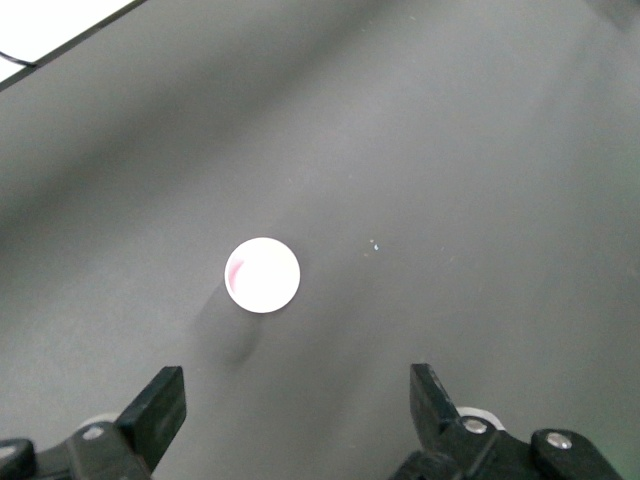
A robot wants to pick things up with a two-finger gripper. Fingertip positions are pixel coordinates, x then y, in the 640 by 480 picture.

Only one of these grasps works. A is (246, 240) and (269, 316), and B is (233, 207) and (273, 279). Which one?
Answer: A

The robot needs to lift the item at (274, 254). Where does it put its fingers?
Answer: [[238, 243], [274, 313]]

